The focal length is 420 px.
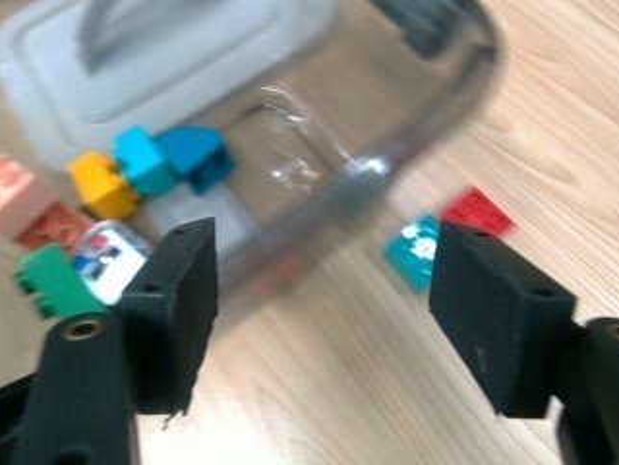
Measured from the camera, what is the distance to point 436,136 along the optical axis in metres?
0.133

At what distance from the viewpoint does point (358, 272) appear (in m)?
0.248

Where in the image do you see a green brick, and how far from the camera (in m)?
(55, 279), 0.198 m

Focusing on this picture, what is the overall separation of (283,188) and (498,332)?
19.9 centimetres

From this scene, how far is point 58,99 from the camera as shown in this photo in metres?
0.289

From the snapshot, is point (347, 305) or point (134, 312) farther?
point (347, 305)

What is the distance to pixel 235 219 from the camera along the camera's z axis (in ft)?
0.847

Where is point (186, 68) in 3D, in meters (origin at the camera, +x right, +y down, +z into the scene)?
(-0.088, -0.117, 0.294)

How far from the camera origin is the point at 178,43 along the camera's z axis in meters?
0.302

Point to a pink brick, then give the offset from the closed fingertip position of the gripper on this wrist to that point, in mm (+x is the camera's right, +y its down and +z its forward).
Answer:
(0, 192), offset (-152, -26, 81)

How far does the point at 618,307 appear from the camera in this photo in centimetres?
23.8

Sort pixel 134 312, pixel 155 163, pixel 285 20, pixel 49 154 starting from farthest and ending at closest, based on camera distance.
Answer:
pixel 285 20 → pixel 49 154 → pixel 155 163 → pixel 134 312

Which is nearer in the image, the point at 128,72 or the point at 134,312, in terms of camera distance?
the point at 134,312

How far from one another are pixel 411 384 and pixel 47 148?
27.5cm

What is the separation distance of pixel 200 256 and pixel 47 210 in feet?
0.615

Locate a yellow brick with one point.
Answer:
(101,181)

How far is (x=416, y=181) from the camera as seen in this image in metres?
0.268

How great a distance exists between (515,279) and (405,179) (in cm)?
19.7

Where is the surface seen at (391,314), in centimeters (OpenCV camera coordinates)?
(4.6, 4.6, 23.9)

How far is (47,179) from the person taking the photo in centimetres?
27.0
